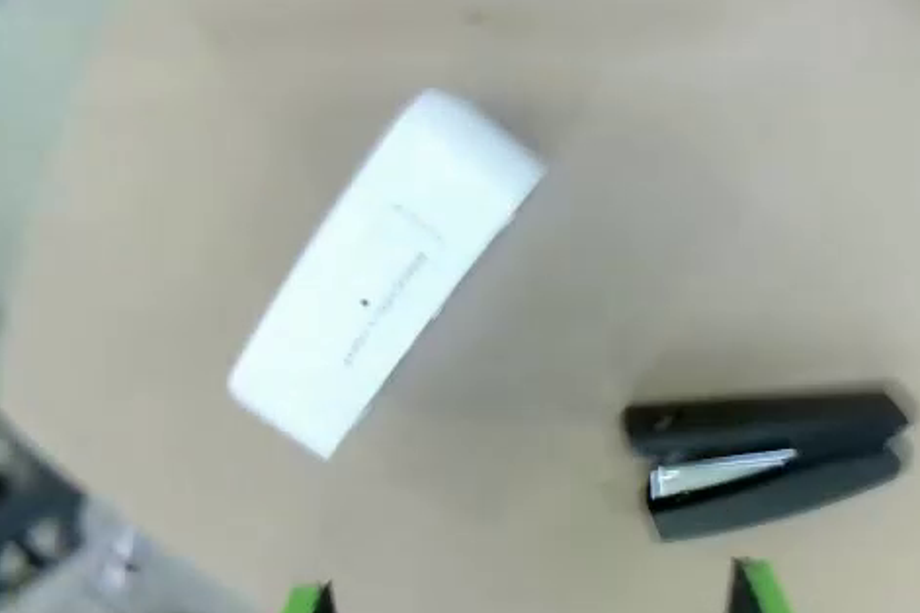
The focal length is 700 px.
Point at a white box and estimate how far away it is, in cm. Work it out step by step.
Position in the image: (383, 272)
Opposite edges: (318, 227), (435, 315)
Span in the image = √((435 - 318)² + (315 - 227)²) = 146 px
Physical span ≈ 4.9 cm
Depth = focal length × physical span / span in the image = 700 × 4.9 / 146 = 23.5 cm
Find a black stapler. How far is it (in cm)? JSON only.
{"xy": [766, 465], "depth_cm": 27.6}
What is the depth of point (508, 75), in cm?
26.4
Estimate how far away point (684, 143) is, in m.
0.26
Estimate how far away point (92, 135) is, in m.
0.30
